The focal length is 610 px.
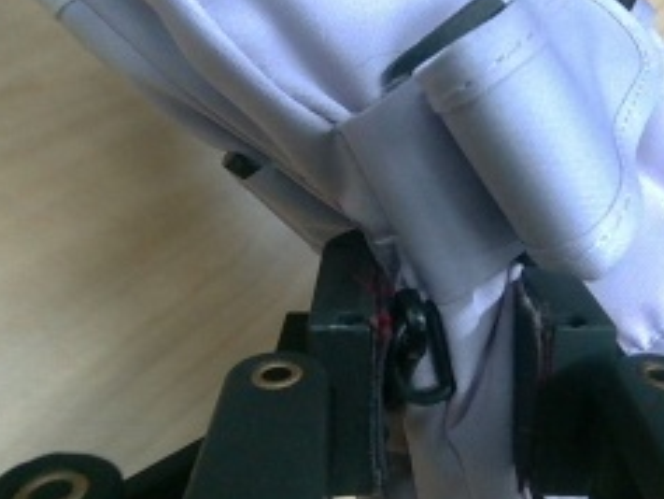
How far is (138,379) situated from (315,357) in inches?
4.63

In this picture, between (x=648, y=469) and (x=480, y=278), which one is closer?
(x=648, y=469)

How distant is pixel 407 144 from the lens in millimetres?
80

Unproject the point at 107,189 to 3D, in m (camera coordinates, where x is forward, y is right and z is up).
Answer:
(0.206, -0.073, 0.020)

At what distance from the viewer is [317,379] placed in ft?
0.235

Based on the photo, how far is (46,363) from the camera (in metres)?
0.177

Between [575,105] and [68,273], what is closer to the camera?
[575,105]

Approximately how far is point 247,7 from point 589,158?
0.049 m

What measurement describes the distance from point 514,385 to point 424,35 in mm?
51

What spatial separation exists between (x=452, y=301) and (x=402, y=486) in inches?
1.39

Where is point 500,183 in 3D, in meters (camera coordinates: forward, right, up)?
(0.078, 0.022, 0.009)

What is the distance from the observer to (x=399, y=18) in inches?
3.27

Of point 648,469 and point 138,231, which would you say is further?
point 138,231

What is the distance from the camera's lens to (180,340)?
0.187 meters

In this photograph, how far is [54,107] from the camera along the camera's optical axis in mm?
216

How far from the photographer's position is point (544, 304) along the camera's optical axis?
79 millimetres

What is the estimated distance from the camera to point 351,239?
0.339ft
